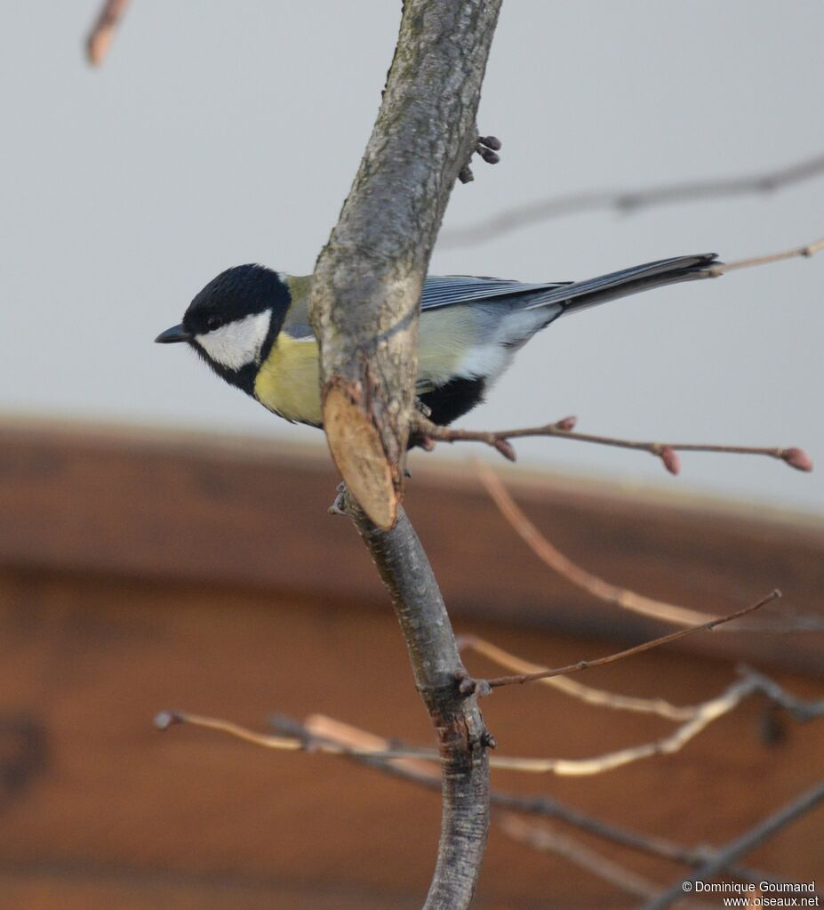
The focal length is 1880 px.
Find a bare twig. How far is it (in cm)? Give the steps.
Pixel: (596, 765)
Endpoints: (160, 724), (820, 715)
Size in the image = √((820 − 160)² + (724 − 715)²) = 660 px
Actual size ≈ 14.8 cm
Depth = focal length × actual size ÷ size in the image = 1880 × 14.8 ÷ 660 = 42.2 cm
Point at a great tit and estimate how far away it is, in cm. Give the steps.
Pixel: (450, 331)
Endpoints: (159, 341), (709, 272)
Size in the image = √((709 − 159)² + (341 − 272)²) = 554 px
Actual size ≈ 15.9 cm
Depth = focal length × actual size ÷ size in the image = 1880 × 15.9 ÷ 554 = 54.0 cm
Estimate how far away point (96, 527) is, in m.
0.548
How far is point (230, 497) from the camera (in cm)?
55.7
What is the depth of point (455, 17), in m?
0.339
